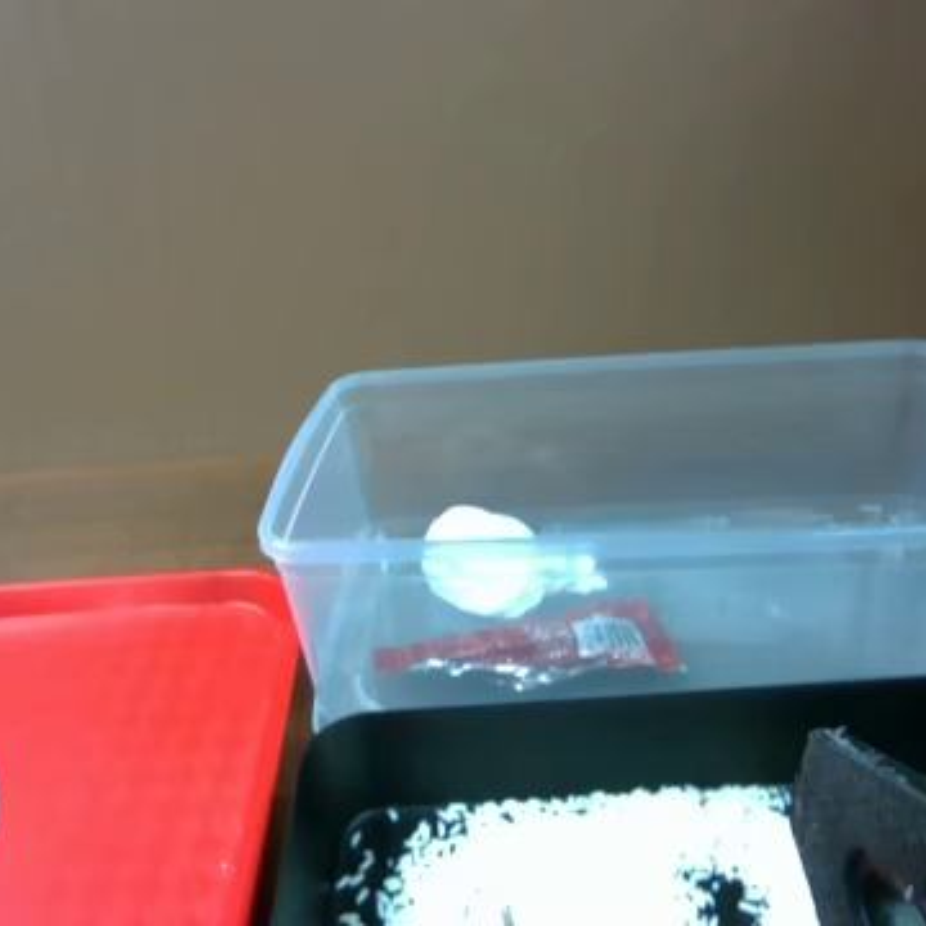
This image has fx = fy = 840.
**Work out how far the gripper fingertips are from the red sauce packet at (531, 652). (Unit: metres) Format: JSON**
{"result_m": 0.224}

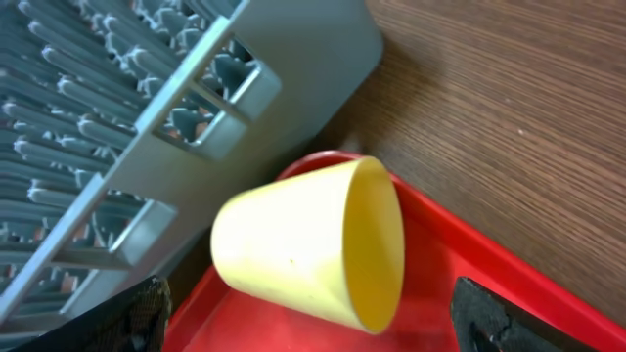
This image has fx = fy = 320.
**Work out how far the gripper fingertips are from the cup. (Unit: metres) Format: JSON**
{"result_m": 0.029}

